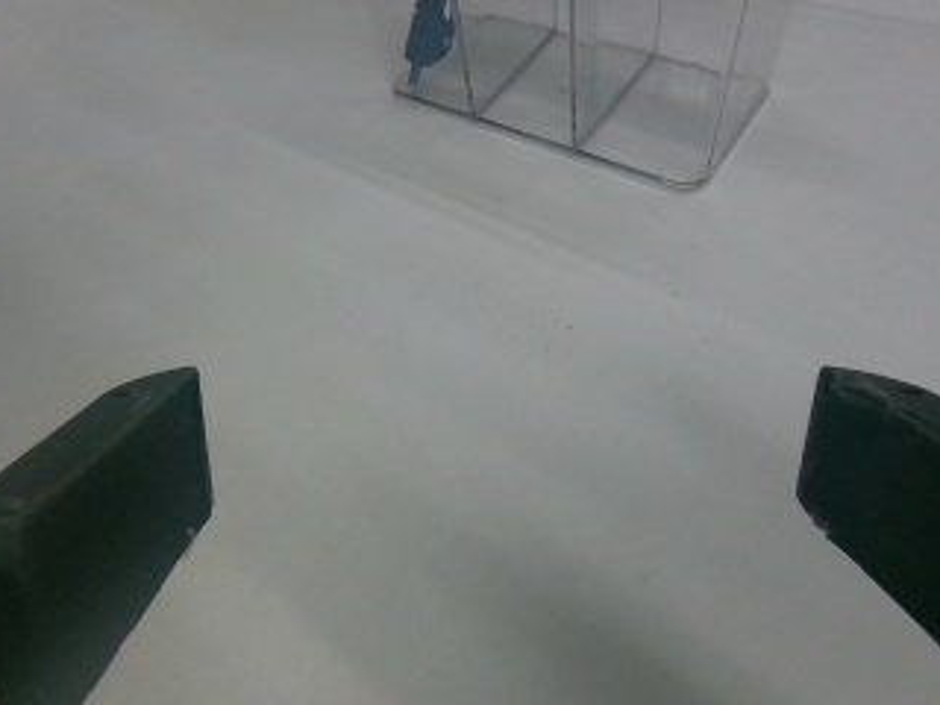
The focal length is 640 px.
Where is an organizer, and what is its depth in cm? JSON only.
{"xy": [624, 80], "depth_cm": 22.5}
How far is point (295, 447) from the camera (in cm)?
17.3
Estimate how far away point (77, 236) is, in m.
0.237
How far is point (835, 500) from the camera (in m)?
0.084
